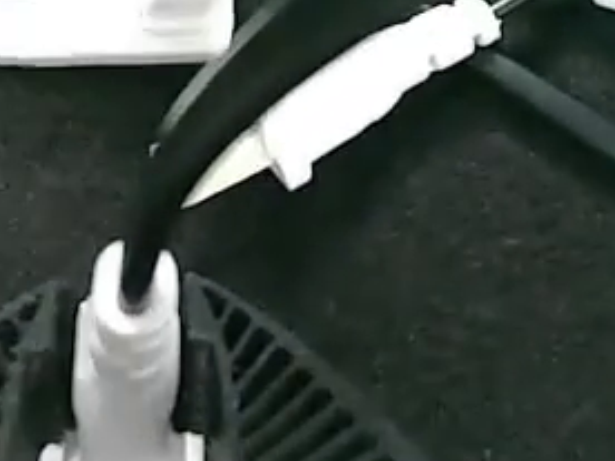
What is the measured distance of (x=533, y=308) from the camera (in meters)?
0.152

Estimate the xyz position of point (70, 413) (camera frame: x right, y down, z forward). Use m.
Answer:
(-0.029, 0.022, 0.121)

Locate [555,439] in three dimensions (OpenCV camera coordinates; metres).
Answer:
(0.035, 0.030, 0.151)

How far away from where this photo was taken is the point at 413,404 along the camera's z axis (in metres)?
0.151

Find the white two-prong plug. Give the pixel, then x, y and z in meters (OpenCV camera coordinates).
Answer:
(121, 455), at (-0.023, 0.027, 0.123)

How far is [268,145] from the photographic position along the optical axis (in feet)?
0.458

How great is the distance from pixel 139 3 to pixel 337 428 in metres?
0.071

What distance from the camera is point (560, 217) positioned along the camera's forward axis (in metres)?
0.153

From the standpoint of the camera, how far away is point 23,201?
152 mm

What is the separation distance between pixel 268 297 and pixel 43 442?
49mm

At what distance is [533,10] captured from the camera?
0.513ft

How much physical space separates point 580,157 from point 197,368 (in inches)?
2.70

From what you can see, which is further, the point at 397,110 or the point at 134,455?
the point at 397,110

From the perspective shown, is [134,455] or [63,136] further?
[63,136]

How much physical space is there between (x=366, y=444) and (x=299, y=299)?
0.161ft

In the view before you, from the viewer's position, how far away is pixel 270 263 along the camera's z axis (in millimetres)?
152

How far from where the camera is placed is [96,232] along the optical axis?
15.2 centimetres
